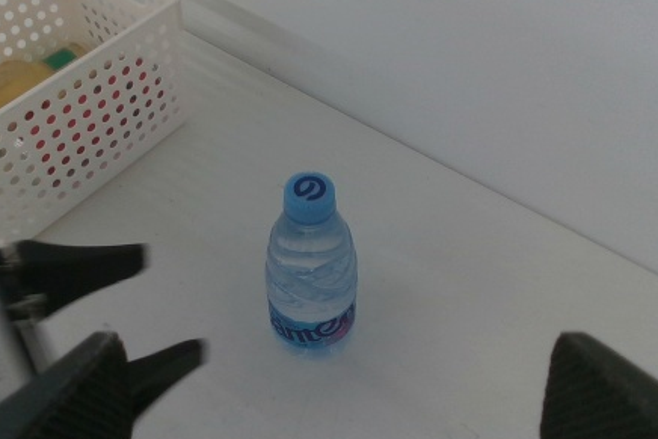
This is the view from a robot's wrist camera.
* **object width the bottle near (311, 257):** 5.9 centimetres.
* **depth at the bottle near (311, 257):** 41.7 centimetres.
